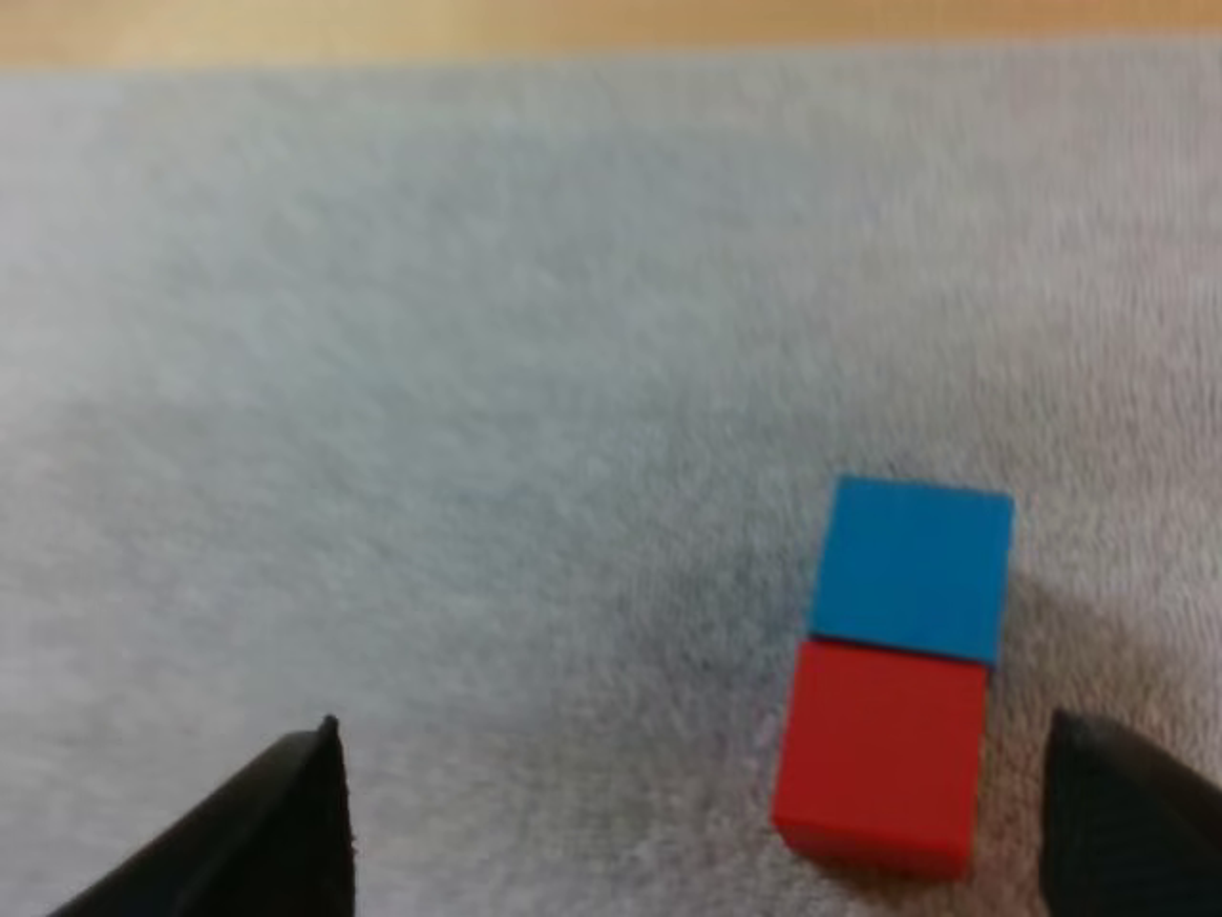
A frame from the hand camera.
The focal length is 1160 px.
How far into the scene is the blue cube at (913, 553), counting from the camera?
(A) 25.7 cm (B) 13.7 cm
A

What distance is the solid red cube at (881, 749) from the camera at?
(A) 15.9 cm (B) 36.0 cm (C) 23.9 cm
C

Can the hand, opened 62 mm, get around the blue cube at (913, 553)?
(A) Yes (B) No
A

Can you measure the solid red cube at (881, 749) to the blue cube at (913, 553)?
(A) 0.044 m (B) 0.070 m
A

